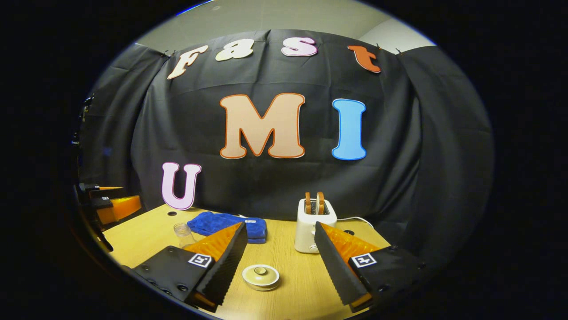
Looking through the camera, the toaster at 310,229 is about 0.369 meters away.
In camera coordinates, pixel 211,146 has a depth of 0.635 meters.
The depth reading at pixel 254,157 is 0.631 meters.
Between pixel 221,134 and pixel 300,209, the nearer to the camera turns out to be pixel 300,209.
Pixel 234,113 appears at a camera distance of 0.591 meters.
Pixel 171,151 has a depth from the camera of 0.644 meters.
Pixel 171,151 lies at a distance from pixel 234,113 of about 0.478 meters.
